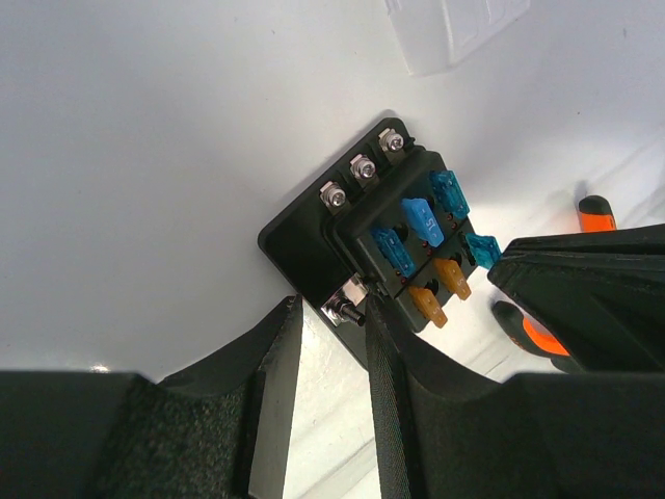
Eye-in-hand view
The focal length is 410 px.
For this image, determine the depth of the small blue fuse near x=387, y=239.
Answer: 139 millimeters
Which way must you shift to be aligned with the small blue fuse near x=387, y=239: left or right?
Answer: right
